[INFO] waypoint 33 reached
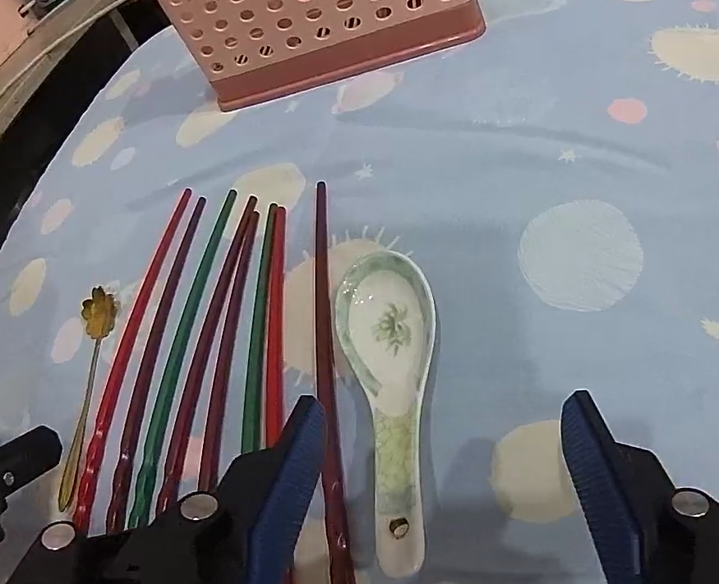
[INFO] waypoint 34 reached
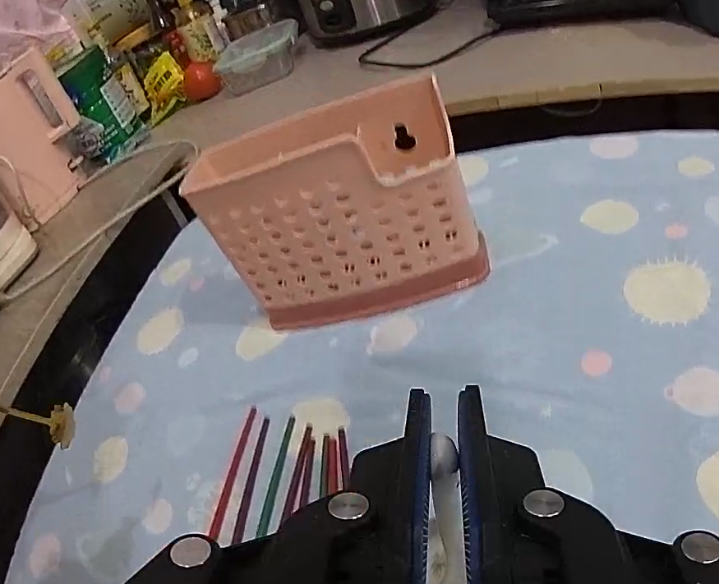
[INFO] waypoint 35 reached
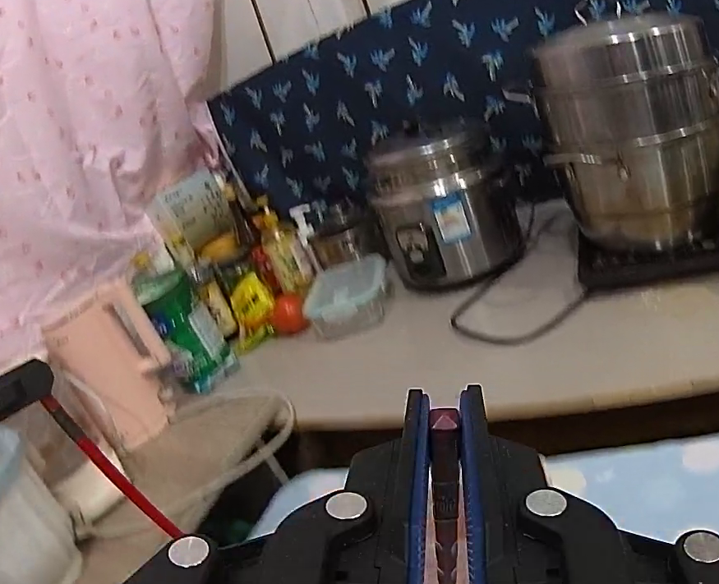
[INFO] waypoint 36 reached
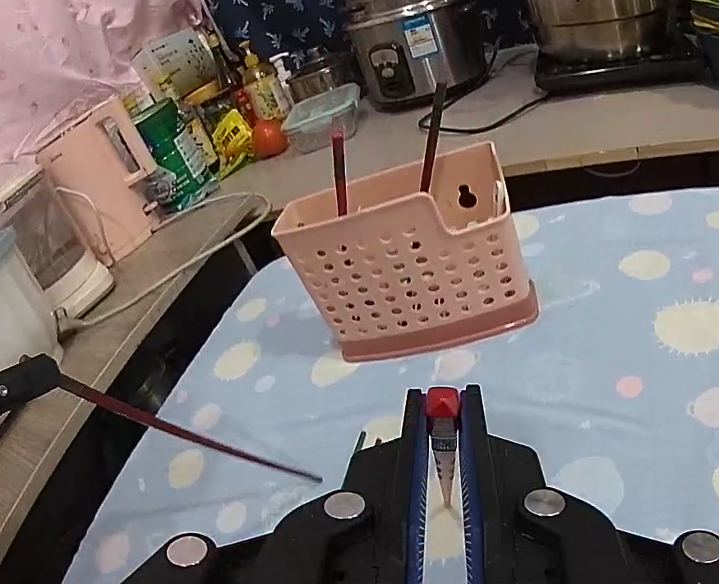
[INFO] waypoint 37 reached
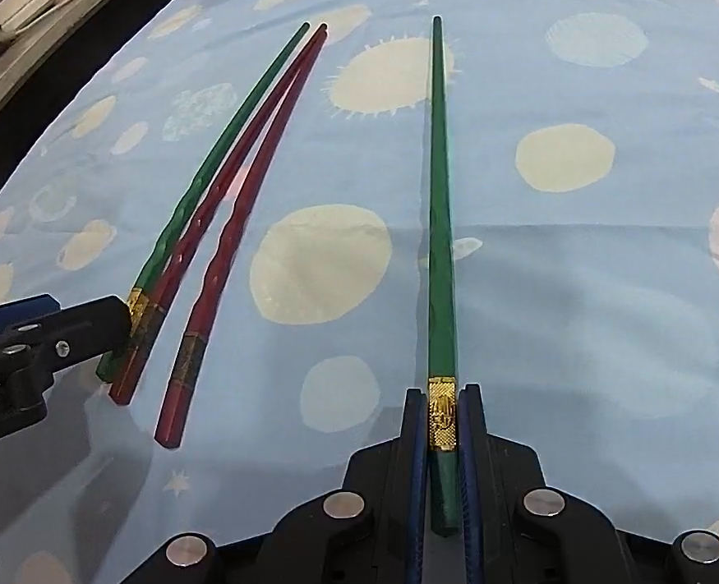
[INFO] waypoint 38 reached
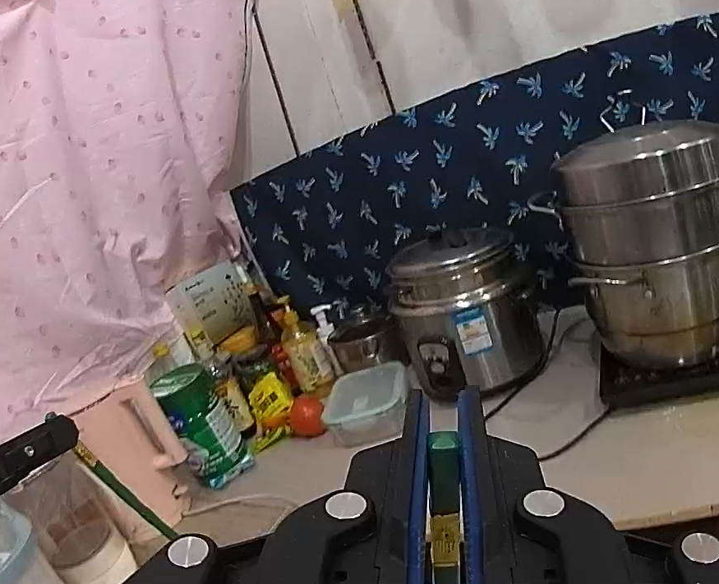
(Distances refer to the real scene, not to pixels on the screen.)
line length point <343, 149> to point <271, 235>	12.4in.
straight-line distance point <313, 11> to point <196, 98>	14.0in.
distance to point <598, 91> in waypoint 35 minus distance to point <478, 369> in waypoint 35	-4.0in.
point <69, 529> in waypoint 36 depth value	27.1in.
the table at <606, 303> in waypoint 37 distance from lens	5.0in.
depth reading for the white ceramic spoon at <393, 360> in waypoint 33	7.2in.
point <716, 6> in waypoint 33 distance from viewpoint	8.9in.
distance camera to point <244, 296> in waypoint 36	26.4in.
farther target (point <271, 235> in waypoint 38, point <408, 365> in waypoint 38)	Point <271, 235> in waypoint 38.
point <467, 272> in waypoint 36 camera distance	15.5in.
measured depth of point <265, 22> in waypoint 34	37.3in.
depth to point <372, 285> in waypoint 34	14.7in.
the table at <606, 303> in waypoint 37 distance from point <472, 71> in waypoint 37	5.1in.
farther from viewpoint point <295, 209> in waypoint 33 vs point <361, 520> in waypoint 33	Point <295, 209> in waypoint 33.
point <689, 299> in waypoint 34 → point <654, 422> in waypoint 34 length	3.8in.
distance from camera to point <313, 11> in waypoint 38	44.3in.
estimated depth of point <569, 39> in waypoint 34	22.5in.
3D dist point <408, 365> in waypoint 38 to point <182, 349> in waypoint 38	20.5in.
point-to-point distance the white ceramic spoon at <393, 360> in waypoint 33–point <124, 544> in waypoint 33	4.8in.
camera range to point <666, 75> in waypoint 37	6.5in.
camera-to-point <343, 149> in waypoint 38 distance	43.1in.
